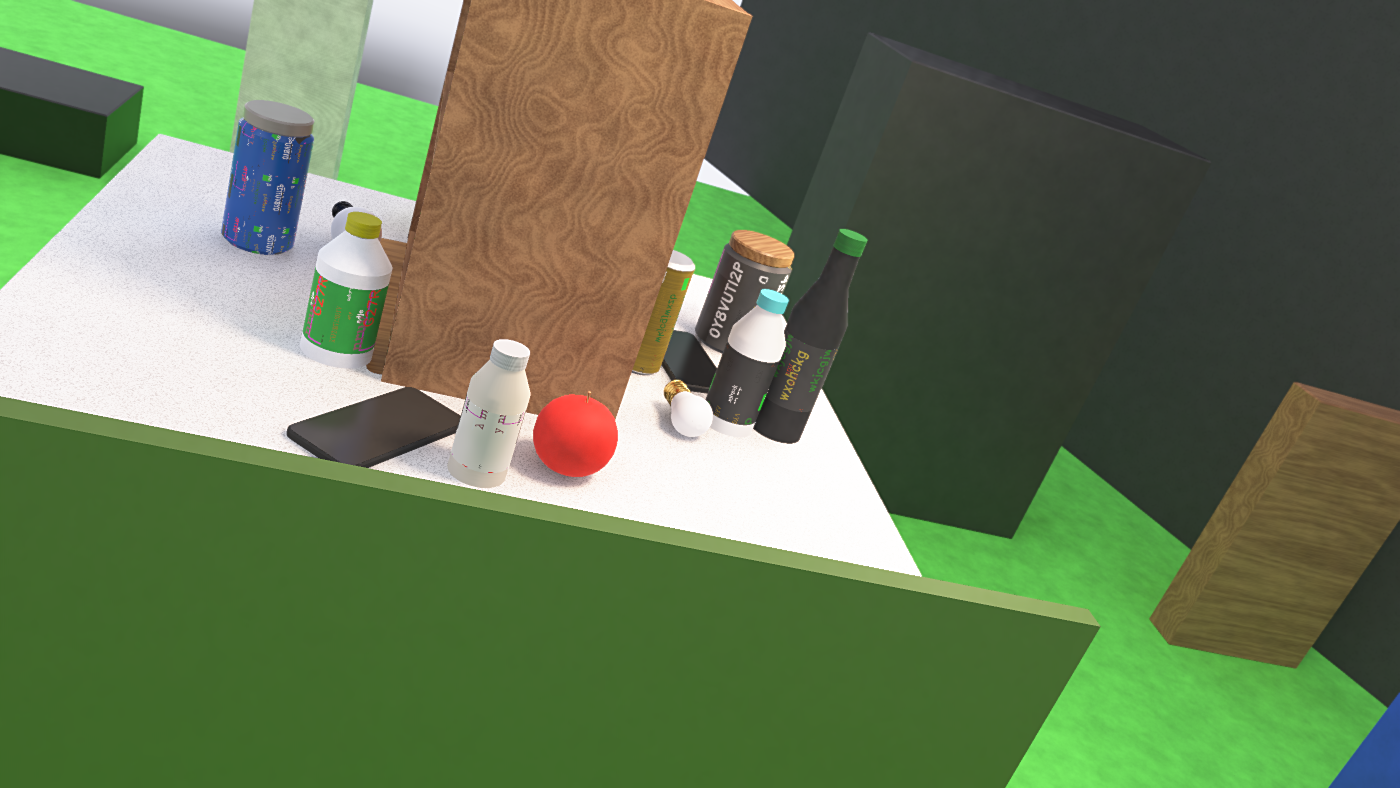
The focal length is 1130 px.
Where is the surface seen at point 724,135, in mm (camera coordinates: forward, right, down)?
(6178, 134, -1412)

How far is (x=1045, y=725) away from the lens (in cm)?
251.9

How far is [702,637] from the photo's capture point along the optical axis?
76.4cm

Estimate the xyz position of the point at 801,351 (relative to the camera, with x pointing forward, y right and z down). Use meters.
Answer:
(1.165, 0.105, -0.044)

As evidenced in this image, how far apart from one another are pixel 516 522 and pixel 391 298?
22.87 inches

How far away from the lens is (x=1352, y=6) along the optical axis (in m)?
3.341

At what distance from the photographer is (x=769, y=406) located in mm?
1197

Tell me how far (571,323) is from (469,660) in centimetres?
38.7

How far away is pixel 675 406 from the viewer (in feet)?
3.724

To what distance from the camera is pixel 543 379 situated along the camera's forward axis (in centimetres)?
106.7

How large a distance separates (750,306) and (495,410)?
19.93 inches

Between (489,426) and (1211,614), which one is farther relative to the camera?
(1211,614)

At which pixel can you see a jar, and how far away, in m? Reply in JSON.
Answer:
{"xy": [741, 283], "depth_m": 1.336}

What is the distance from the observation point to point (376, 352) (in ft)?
3.570

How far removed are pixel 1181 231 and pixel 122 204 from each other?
341.8 cm

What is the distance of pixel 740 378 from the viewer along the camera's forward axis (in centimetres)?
115.4

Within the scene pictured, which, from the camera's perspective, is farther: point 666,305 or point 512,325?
point 666,305

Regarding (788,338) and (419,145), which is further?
(419,145)
